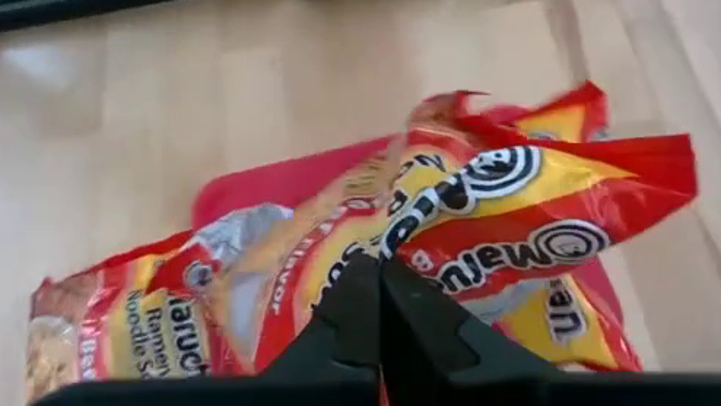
closer: the surface at (120, 149) or the surface at (568, 246) ... The surface at (568, 246).
nearest to cam (the surface at (145, 83)|the surface at (482, 367)) ... The surface at (482, 367).
camera range to the surface at (423, 359) ... 7.0 cm.
the surface at (377, 121) camera distance ... 32.4 cm.
the surface at (302, 117) camera distance ... 33.0 cm.
